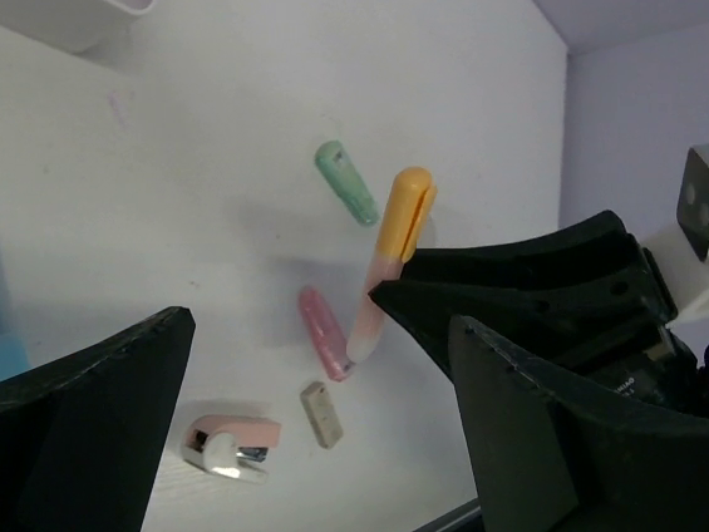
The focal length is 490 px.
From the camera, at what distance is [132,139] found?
279 millimetres

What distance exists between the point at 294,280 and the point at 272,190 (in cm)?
7.1

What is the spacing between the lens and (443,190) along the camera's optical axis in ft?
1.788

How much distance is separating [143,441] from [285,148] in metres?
0.285

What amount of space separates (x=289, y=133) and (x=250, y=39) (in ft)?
0.229

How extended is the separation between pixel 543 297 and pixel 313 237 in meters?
0.207

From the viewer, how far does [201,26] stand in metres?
0.312

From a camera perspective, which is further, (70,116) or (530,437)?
(70,116)

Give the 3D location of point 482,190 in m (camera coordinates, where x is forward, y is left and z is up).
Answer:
(0.616, -0.158, 0.094)

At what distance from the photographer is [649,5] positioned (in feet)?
2.370

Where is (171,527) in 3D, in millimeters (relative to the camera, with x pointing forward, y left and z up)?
(303, 115, -165)

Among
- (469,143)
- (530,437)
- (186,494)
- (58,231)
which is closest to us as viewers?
(530,437)

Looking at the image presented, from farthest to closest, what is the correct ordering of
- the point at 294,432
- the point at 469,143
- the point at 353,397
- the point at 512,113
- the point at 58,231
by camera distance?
the point at 512,113, the point at 469,143, the point at 353,397, the point at 294,432, the point at 58,231

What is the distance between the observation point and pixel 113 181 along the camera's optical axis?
10.69 inches

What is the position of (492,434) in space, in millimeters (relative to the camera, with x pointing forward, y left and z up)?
(106, -30, -36)

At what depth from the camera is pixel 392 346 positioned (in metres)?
0.477

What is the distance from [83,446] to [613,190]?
88.2 centimetres

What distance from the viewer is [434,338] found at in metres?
0.259

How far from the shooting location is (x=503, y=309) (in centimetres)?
23.1

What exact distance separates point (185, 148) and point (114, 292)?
0.099 metres

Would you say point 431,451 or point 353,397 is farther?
point 431,451

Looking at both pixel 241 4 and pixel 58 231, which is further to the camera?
pixel 241 4

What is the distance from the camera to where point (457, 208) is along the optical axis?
22.35 inches
